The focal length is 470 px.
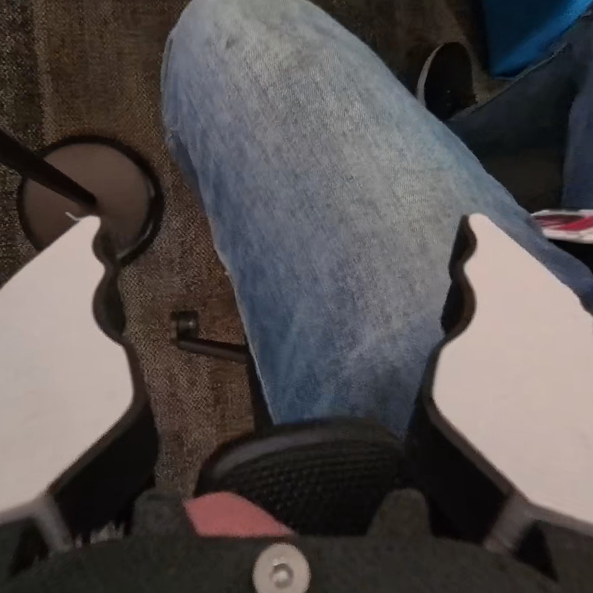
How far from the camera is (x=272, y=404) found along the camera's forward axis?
10.03 inches

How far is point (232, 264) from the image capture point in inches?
10.58

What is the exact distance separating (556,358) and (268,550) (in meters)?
0.057

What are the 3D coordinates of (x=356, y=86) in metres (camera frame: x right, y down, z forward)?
(0.032, -0.115, 0.244)

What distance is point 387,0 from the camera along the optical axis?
0.909 m

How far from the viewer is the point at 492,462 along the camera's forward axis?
6.7 centimetres

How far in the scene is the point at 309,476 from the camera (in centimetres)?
16.4

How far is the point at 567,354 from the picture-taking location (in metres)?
0.082

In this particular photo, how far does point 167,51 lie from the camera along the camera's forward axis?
284 mm

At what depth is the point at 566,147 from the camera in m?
0.375

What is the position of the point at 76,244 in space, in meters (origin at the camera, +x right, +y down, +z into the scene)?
(-0.051, -0.013, 0.106)

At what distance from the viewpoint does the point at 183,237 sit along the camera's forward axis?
2.842 feet

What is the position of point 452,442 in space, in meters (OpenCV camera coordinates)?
(0.022, 0.020, 0.069)
